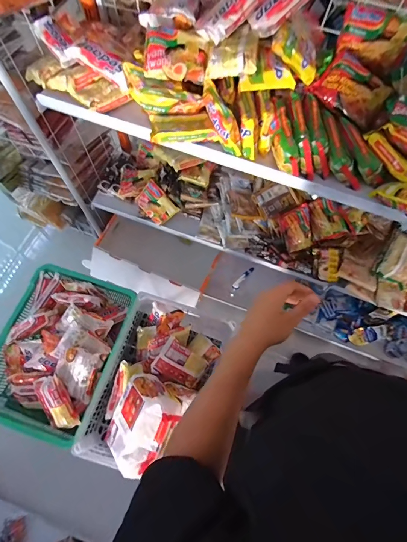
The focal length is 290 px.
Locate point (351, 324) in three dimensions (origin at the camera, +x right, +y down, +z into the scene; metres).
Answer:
(0.637, 0.230, 1.241)

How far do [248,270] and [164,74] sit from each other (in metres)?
0.790

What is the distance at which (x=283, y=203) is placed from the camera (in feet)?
2.970

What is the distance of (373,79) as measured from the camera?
1.839 feet

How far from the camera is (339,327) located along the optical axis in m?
1.251

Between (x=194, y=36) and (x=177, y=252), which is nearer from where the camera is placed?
(x=194, y=36)

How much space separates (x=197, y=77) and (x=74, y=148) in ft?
2.095

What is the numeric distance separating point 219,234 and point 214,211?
8.8 centimetres

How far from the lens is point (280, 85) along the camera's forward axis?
564 mm

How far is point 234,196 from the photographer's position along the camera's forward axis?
3.089 ft

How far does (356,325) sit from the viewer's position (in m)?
1.236

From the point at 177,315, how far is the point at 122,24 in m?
0.810

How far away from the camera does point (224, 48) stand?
1.804 feet

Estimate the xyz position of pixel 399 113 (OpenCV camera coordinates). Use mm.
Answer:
(364, -293, 535)

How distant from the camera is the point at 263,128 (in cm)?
57.2

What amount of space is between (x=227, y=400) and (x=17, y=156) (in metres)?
1.166

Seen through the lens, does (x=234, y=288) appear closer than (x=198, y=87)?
No

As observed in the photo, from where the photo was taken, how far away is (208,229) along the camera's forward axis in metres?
0.987

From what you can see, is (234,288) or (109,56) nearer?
(109,56)

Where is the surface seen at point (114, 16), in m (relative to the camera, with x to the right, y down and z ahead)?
(-0.230, -0.661, 0.747)

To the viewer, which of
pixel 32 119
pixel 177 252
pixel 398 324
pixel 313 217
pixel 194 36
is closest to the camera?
pixel 194 36

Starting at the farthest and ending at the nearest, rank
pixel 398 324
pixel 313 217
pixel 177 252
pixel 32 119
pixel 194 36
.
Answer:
pixel 177 252, pixel 398 324, pixel 313 217, pixel 32 119, pixel 194 36

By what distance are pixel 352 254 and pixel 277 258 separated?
0.243m
